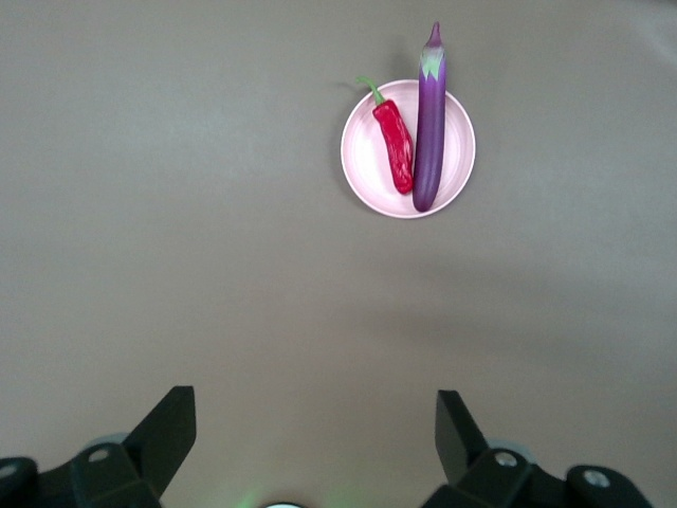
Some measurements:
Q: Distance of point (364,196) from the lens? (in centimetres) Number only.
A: 62.0
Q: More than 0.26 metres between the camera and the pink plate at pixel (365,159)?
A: Yes
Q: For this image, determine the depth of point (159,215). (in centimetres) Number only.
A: 63.8
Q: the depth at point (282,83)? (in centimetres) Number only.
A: 61.1
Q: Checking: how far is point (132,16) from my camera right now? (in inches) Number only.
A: 23.5
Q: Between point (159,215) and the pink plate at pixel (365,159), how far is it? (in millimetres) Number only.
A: 332
